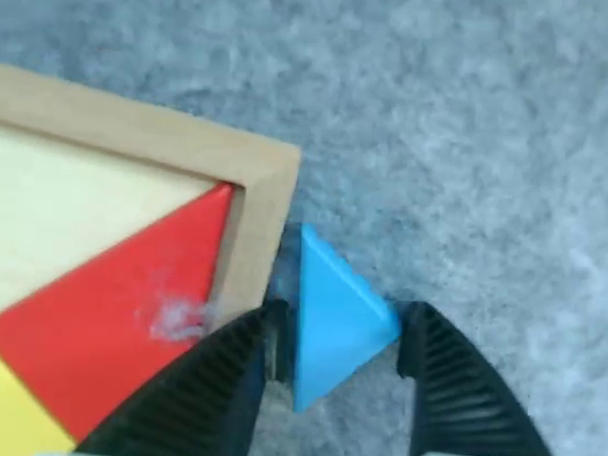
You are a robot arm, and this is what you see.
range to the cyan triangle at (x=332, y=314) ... 11.0 centimeters
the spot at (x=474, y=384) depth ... 9.1 centimeters
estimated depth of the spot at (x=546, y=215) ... 11.0 centimeters
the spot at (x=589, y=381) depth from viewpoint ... 12.4 centimeters
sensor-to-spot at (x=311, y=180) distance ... 11.0 centimeters
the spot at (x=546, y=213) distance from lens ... 11.0 centimeters
